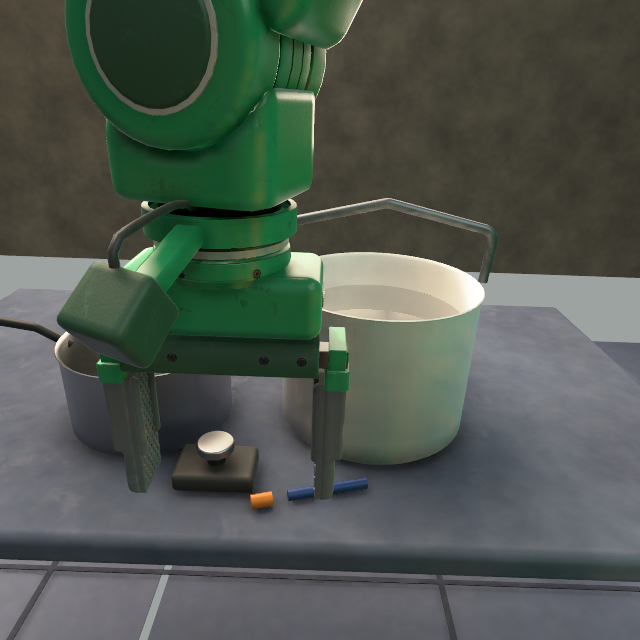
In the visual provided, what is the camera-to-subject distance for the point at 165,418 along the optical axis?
0.773m

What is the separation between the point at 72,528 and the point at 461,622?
120.3 cm

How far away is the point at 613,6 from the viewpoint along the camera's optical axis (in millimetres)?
3568

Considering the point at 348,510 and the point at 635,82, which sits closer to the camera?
the point at 348,510

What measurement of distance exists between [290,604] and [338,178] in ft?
10.930

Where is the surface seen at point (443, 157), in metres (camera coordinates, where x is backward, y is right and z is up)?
(-4.008, 1.006, 1.324)

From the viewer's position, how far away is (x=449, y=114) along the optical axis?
387.6 cm

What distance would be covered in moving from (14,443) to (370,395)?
593 mm

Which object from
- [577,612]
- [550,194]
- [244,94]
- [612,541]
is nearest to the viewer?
[244,94]

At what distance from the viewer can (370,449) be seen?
0.768 metres

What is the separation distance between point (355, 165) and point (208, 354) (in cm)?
403.9

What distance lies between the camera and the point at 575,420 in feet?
3.036

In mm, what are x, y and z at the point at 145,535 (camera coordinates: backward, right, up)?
(-653, -232, -286)

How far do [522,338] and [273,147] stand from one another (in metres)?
1.194

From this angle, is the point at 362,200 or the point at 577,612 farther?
the point at 362,200

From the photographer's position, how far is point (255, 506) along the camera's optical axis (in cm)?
69.1

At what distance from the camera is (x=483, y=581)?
1.523 metres

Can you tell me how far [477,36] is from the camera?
365.7 cm

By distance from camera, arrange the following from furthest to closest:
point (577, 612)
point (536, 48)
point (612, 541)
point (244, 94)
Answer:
point (536, 48) > point (577, 612) > point (612, 541) > point (244, 94)

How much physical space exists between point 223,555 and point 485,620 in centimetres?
112.2

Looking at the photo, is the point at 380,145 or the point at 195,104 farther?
the point at 380,145

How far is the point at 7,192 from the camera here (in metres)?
4.175

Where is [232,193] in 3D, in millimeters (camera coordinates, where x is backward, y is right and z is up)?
(-184, -33, 47)
